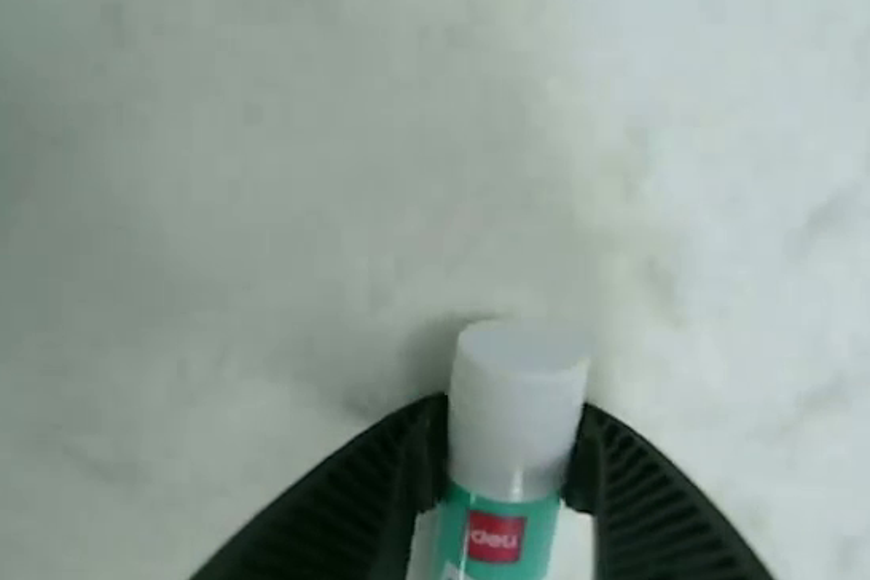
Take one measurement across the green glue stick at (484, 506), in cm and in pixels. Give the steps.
True span ≈ 1.9 cm
Endpoints: (444, 500), (556, 517)
Apparent span = √((556 - 444)² + (517 - 500)²) = 113 px
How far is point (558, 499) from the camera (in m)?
0.121
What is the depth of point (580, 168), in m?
0.123
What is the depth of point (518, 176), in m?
0.123
